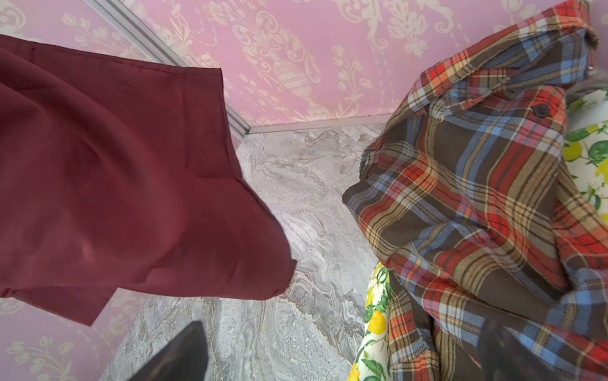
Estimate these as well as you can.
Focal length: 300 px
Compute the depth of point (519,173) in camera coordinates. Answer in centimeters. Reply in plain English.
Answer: That's 21.7 centimeters.
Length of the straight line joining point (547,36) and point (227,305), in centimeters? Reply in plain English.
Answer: Estimated: 56.4 centimeters.
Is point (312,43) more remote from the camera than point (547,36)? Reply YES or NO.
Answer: YES
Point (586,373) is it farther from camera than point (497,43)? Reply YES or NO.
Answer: NO
